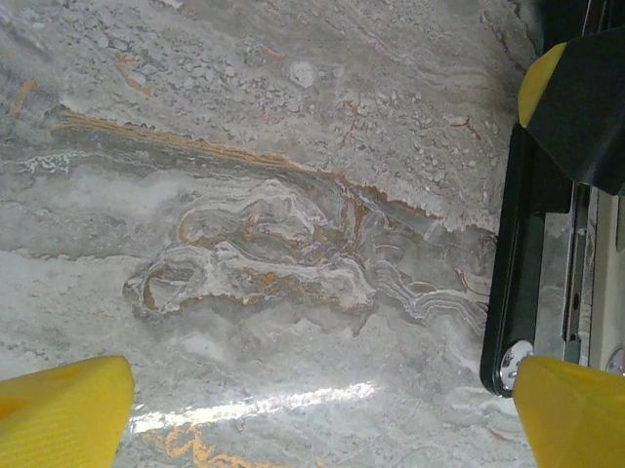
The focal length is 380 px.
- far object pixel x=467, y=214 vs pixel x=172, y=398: Pixel x=467, y=214.
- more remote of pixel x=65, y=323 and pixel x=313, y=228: Pixel x=313, y=228.
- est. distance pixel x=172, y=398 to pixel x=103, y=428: 6.9 centimetres.
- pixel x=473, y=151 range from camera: 19.6 centimetres.
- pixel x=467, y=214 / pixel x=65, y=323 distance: 18.3 centimetres.
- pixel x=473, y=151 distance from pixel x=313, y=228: 9.6 centimetres.
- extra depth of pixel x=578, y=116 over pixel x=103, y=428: 6.6 centimetres.
